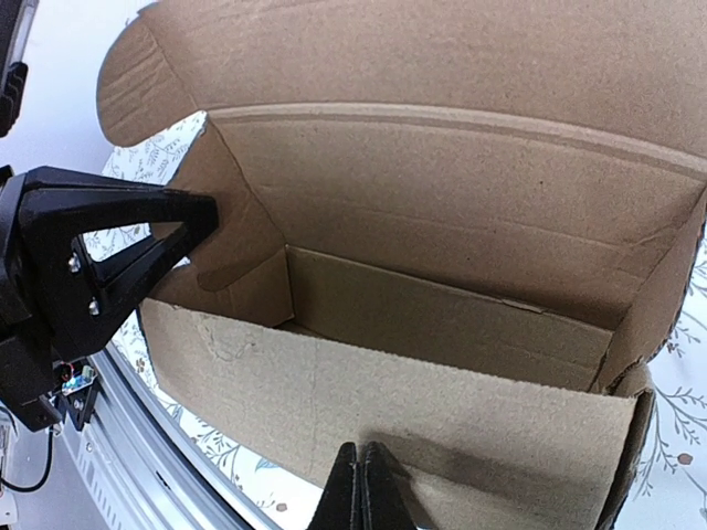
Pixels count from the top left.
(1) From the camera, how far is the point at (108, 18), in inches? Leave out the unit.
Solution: 16.0
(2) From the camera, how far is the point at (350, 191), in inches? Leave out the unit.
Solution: 5.7
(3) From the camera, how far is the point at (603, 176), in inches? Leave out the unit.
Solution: 3.5
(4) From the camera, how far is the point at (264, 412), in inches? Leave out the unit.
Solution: 4.7
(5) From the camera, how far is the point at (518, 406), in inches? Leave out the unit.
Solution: 2.8
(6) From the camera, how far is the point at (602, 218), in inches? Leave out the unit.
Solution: 3.9
